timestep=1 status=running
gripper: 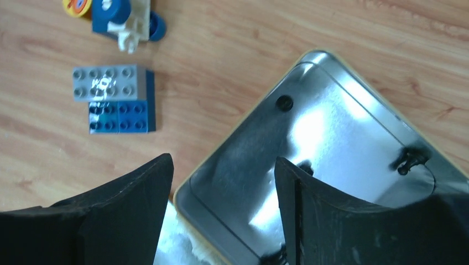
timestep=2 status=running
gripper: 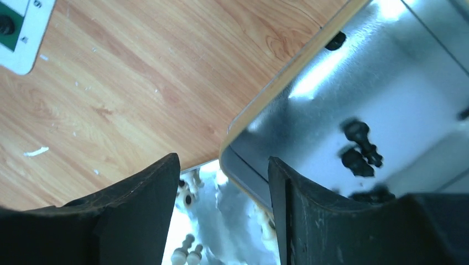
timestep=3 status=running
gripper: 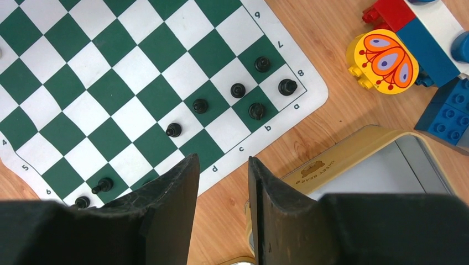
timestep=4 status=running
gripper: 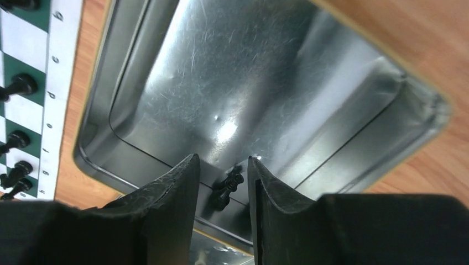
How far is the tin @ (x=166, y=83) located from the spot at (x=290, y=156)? 12.5 cm
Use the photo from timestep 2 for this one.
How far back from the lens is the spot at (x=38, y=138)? 25.6 cm
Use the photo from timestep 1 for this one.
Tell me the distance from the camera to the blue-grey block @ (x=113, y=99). 21.6 cm
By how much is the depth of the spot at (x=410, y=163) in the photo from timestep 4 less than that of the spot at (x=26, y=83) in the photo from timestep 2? 3.5 cm
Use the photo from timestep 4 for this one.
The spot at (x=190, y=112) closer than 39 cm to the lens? yes
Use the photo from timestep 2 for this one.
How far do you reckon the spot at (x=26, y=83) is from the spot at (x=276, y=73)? 24.9 cm
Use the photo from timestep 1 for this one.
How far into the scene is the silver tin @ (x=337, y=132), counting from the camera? 23.4 cm
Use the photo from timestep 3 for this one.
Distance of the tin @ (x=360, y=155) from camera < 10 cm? no
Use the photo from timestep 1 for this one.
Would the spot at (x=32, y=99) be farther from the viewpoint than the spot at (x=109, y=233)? yes
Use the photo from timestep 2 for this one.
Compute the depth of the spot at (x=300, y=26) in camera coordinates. 19.6 cm
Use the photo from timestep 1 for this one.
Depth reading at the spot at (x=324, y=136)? 23.6 cm
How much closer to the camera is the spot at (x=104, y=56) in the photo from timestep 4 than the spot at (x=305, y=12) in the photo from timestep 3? 5.3 cm
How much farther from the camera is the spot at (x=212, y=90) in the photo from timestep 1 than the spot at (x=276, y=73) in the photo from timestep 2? 3.7 cm
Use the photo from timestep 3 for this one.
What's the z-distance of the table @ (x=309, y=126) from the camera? 25.7 cm
